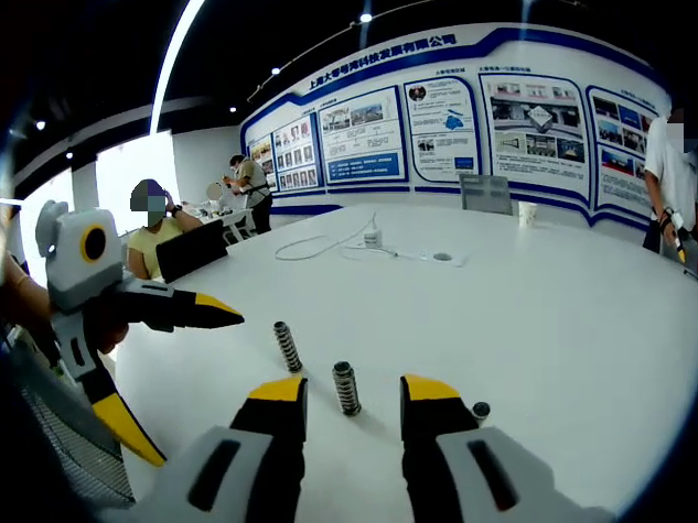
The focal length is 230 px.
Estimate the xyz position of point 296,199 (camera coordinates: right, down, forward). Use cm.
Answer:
(-84.2, -98.3, 353.3)

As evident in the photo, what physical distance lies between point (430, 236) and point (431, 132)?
1787 mm

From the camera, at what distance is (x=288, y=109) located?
113.58 inches

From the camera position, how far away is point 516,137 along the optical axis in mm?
1340

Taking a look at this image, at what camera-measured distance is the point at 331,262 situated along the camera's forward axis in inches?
19.22

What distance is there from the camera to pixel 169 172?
3122 mm

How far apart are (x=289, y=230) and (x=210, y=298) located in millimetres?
689

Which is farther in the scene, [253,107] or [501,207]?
[253,107]

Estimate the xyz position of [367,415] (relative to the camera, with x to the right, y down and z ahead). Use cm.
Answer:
(1.5, 12.5, 15.8)

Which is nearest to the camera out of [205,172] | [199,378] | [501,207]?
[199,378]

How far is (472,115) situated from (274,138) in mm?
3037

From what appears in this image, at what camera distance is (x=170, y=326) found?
14.9 centimetres

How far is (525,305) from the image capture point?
0.828ft

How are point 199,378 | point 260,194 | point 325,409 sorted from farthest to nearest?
point 260,194 → point 199,378 → point 325,409

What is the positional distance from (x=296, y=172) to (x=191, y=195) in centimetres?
223.2

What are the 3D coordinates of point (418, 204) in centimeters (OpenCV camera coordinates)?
(70.9, -59.3, 225.6)

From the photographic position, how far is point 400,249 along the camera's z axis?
51.5cm

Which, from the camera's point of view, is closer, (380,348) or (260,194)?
(380,348)

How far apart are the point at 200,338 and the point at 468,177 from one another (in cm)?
186.6

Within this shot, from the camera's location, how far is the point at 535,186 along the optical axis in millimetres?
1402

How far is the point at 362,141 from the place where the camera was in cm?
236.9

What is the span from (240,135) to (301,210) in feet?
8.105

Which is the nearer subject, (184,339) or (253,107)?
(184,339)
